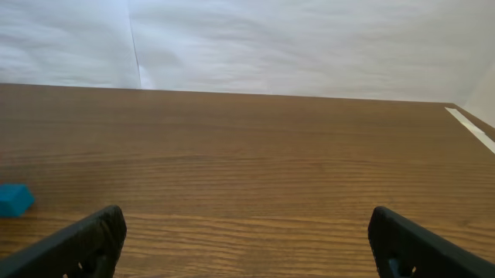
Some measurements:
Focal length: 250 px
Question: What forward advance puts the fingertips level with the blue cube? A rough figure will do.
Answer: Roughly 0.15 m

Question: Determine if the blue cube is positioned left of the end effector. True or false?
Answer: True

